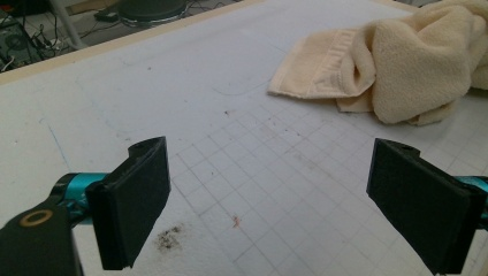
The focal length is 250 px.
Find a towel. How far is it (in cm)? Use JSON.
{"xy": [397, 67], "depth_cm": 26.6}
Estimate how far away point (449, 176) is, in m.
0.068
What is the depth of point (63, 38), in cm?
170.8
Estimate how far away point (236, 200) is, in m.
0.218
